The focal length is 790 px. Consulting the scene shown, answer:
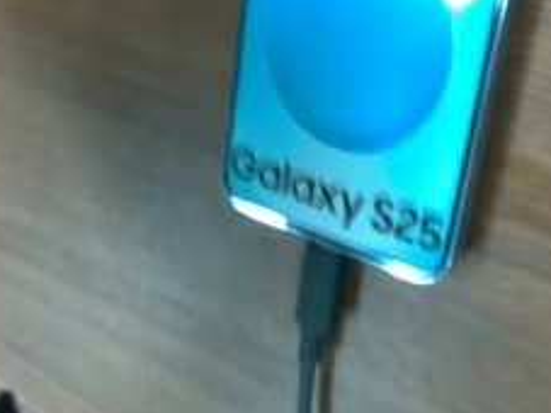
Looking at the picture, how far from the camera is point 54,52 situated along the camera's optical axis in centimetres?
25.5

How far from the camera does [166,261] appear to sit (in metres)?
0.247

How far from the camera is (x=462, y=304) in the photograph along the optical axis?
0.191 m

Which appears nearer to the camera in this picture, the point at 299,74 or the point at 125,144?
the point at 299,74

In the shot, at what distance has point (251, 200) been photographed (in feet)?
0.692

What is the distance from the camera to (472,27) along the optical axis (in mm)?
162

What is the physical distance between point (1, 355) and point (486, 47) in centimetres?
22.8

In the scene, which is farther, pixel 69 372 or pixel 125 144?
pixel 69 372

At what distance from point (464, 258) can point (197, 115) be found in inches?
3.40

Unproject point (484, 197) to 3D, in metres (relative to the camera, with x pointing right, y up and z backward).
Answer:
(0.049, 0.002, -0.181)

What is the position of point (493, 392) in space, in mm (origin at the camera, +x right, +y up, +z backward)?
(54, -45, -192)

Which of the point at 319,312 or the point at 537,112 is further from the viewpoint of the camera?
the point at 319,312

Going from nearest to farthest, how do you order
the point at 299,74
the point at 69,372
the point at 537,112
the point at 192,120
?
the point at 537,112 → the point at 299,74 → the point at 192,120 → the point at 69,372

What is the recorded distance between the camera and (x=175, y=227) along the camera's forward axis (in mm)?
241

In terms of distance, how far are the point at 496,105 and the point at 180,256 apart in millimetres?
111

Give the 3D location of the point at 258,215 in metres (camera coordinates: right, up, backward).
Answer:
(-0.004, -0.002, -0.211)

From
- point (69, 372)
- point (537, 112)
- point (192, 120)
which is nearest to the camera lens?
point (537, 112)

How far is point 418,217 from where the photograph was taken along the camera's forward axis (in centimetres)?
18.1

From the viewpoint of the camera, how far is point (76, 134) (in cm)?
25.8

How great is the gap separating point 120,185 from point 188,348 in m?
0.055

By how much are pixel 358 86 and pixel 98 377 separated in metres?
0.152

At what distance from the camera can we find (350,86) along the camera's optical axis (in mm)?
184

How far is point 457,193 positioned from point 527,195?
1.6 centimetres
